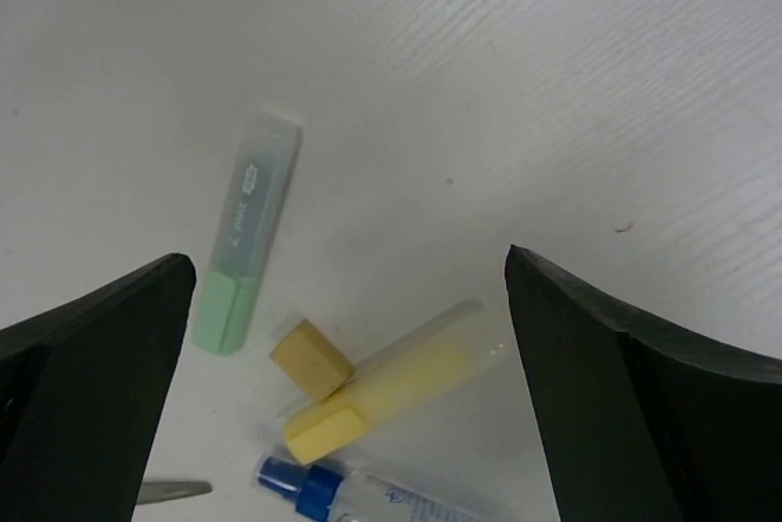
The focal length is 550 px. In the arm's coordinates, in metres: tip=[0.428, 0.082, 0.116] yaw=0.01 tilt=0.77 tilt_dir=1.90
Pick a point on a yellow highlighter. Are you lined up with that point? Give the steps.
Yellow highlighter: pixel (458, 344)
Where the gripper would land if lowered vertically: (417, 206)
Gap right in the image ≈ 0.018 m
Gap up in the image ≈ -0.058 m
Image right, in the arm's axes = (cos(yaw), sin(yaw)) = (cos(0.01), sin(0.01)) = (1.000, 0.010)
Image up, in the arm's axes = (-sin(yaw), cos(yaw)) = (-0.010, 1.000)
Move = gap right × image right + gap up × image up = 0.018 × (1.000, 0.010) + (-0.058) × (-0.010, 1.000) = (0.019, -0.058) m
Goal = tip + move = (0.428, 0.082) + (0.019, -0.058) = (0.447, 0.024) m
Distance to move = √(0.019² + (-0.058)²) = 0.061 m
Lined up (within 0.02 m)? 0.061 ≥ 0.02, so no
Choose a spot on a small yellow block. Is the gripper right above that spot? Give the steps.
Small yellow block: pixel (314, 363)
Where the gripper would land if lowered vertically: (417, 206)
Gap right in the image ≈ -0.046 m
Gap up in the image ≈ -0.072 m
Image right, in the arm's axes = (cos(yaw), sin(yaw)) = (cos(0.01), sin(0.01)) = (1.000, 0.010)
Image up, in the arm's axes = (-sin(yaw), cos(yaw)) = (-0.010, 1.000)
Move = gap right × image right + gap up × image up = -0.046 × (1.000, 0.010) + (-0.072) × (-0.010, 1.000) = (-0.045, -0.072) m
Goal = tip + move = (0.428, 0.082) + (-0.045, -0.072) = (0.383, 0.010) m
Distance to move = √((-0.045)² + (-0.072)²) = 0.085 m
Lined up (within 0.02 m)? 0.085 ≥ 0.02, so no
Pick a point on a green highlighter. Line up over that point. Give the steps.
Green highlighter: pixel (268, 153)
Where the gripper would land if lowered vertically: (417, 206)
Gap right in the image ≈ -0.063 m
Gap up in the image ≈ 0.023 m
Image right, in the arm's axes = (cos(yaw), sin(yaw)) = (cos(0.01), sin(0.01)) = (1.000, 0.010)
Image up, in the arm's axes = (-sin(yaw), cos(yaw)) = (-0.010, 1.000)
Move = gap right × image right + gap up × image up = -0.063 × (1.000, 0.010) + 0.023 × (-0.010, 1.000) = (-0.063, 0.022) m
Goal = tip + move = (0.428, 0.082) + (-0.063, 0.022) = (0.365, 0.104) m
Distance to move = √((-0.063)² + 0.022²) = 0.067 m
Lined up before moving (within 0.02 m)? 0.067 ≥ 0.02, so no
